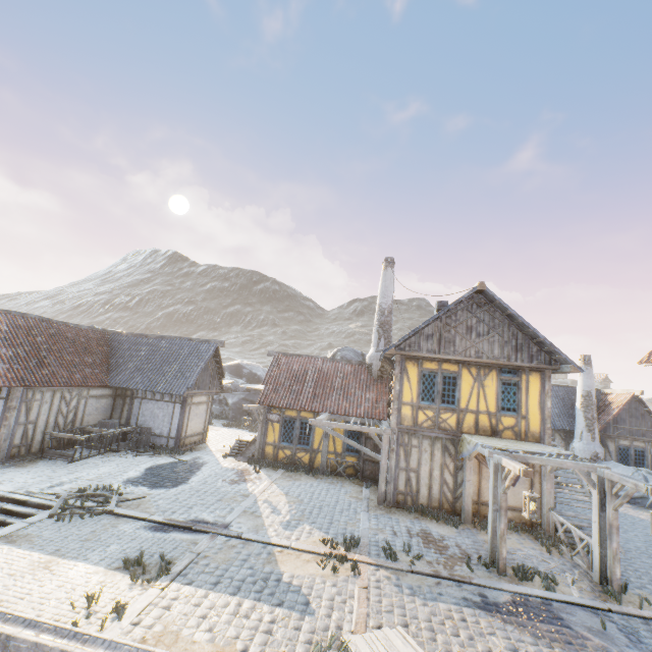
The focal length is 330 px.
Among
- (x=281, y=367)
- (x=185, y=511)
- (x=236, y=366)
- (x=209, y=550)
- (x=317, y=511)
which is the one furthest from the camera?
(x=236, y=366)

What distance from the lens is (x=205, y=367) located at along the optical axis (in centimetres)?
1906

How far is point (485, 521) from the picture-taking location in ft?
38.5

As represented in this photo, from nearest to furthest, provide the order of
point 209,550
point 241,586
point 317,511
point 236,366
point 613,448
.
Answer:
1. point 241,586
2. point 209,550
3. point 317,511
4. point 613,448
5. point 236,366

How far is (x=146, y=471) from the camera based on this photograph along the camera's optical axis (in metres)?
13.5

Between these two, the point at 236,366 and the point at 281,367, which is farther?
the point at 236,366

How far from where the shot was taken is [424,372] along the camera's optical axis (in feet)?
43.7

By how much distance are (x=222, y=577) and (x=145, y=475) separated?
25.0 feet

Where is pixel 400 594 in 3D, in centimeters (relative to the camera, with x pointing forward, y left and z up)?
(736, -169, -606)

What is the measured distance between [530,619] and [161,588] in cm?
781

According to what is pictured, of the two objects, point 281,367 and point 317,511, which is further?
point 281,367

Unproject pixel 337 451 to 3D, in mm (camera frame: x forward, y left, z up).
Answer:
(16172, -581, -6241)

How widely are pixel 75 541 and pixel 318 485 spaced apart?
8.64m

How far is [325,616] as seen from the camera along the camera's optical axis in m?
6.40

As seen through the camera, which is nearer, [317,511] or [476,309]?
[317,511]

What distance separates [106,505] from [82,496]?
720 millimetres

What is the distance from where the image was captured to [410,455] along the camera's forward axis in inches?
506

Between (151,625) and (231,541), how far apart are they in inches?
124

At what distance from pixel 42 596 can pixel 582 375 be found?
27410 mm

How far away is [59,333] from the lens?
658 inches

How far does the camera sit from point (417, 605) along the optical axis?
704 centimetres

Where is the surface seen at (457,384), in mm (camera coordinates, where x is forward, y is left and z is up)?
(13047, -5280, -2344)

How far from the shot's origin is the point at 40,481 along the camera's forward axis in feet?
37.1
